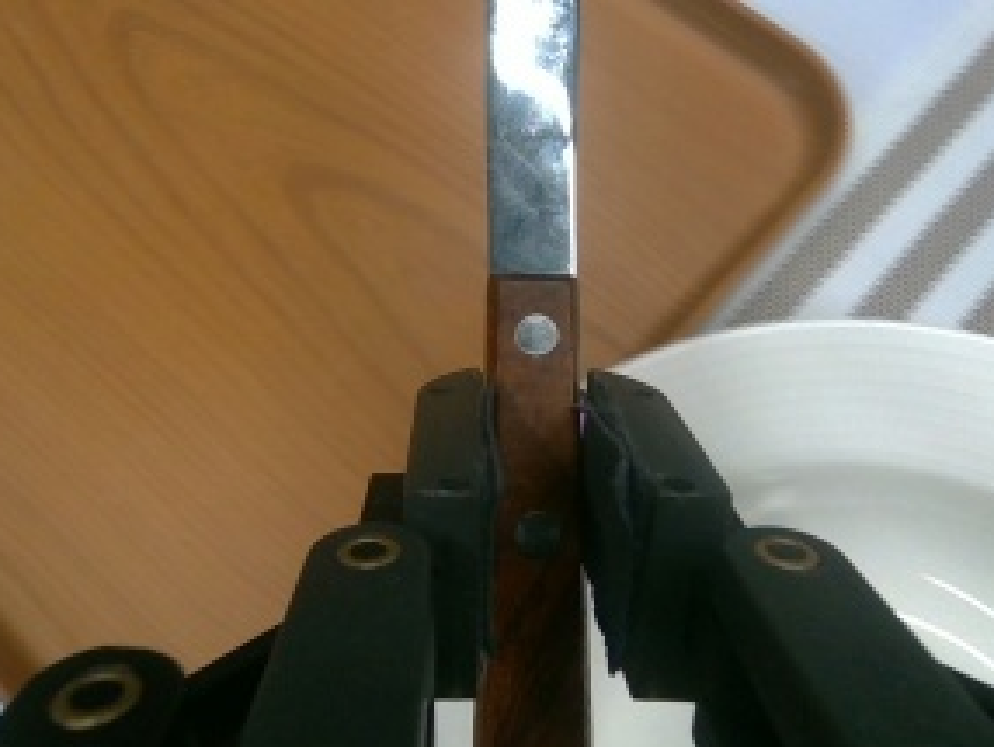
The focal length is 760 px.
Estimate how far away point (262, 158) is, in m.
0.221
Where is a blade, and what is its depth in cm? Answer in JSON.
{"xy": [543, 182], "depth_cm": 9.4}
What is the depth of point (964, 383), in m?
0.157
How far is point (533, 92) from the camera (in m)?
0.095
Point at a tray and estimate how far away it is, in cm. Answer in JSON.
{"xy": [116, 213], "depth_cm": 21.9}
